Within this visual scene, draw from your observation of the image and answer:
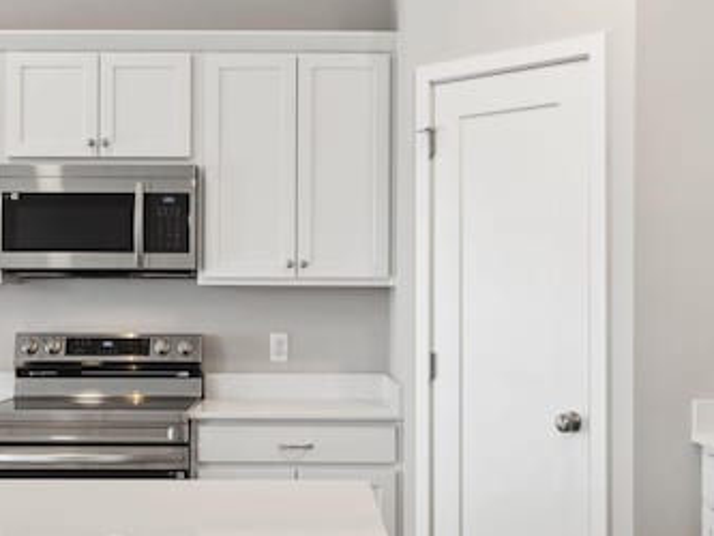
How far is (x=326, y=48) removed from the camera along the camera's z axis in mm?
4179

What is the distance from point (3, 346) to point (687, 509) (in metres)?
2.74

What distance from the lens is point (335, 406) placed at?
4.16 metres

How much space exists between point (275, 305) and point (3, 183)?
3.86 ft

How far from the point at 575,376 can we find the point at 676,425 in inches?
12.7

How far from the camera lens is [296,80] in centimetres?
418

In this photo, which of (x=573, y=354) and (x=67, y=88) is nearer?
(x=573, y=354)

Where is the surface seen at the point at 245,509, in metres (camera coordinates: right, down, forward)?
(-0.21, 0.46, 2.10)

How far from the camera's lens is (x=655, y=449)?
3200 millimetres

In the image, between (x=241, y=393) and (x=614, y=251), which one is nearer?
(x=614, y=251)

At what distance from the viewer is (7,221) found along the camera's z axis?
4.09 meters

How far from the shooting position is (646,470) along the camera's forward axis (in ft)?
10.5

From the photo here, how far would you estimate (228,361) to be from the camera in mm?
4495

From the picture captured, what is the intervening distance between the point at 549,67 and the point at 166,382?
1960 millimetres

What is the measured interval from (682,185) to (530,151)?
490 millimetres

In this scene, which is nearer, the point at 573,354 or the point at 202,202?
the point at 573,354

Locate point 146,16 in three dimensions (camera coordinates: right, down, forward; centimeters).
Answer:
(-86, -104, 453)

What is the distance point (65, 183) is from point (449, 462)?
1760mm

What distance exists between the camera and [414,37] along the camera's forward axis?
3.80 m

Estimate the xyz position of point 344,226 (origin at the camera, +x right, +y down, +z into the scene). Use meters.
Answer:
(-0.05, -0.16, 4.18)

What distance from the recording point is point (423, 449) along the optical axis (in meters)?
3.70
